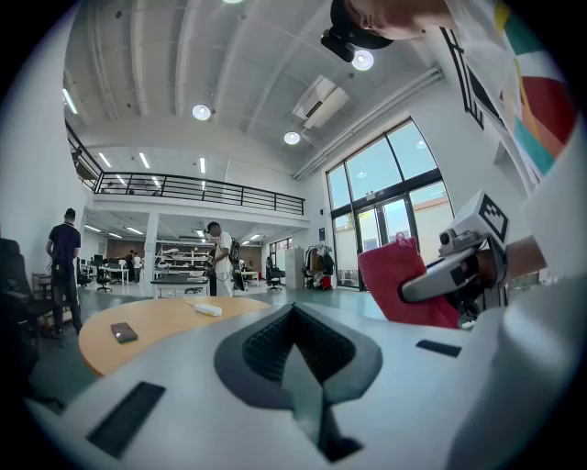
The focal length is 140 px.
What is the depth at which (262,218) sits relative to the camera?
4860mm

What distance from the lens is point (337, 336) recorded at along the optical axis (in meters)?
0.06

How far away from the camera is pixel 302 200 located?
6.00m

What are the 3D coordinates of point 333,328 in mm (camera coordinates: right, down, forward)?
(23, 51, 67)

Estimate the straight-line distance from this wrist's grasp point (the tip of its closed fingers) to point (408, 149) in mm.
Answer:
4876

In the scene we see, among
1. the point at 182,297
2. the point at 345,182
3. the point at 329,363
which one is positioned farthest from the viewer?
the point at 345,182

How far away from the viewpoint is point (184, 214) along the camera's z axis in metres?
3.60

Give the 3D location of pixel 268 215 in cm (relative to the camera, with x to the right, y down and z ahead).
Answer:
(-87.9, -77.6, 498.0)

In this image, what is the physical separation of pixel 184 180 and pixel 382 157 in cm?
651.0

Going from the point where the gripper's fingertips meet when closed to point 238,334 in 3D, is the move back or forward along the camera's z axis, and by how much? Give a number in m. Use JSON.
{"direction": "back", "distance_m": 0.048}

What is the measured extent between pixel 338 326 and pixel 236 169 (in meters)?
5.87

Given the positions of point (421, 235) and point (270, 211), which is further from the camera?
point (270, 211)

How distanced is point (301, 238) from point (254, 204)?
8.032 feet

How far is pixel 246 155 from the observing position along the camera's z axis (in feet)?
15.55

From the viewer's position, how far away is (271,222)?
5.02 m

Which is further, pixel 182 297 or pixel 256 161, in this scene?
pixel 256 161

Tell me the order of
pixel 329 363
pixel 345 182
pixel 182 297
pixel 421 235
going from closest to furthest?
1. pixel 329 363
2. pixel 182 297
3. pixel 421 235
4. pixel 345 182

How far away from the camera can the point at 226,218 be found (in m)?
4.23

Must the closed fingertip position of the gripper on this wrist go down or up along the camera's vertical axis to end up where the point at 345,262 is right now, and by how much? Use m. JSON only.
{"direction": "down", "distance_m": 0.865}

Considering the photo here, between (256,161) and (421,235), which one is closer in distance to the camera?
(421,235)

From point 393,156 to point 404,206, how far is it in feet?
4.92

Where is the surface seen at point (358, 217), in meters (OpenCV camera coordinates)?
(2.174, -0.643, 4.314)

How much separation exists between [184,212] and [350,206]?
17.569ft

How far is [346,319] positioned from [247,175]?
5778 millimetres

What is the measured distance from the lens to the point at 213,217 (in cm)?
403.9

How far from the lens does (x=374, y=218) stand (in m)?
3.87

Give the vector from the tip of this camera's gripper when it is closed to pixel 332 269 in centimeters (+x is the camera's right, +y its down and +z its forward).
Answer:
(135.3, 106.7, 443.5)
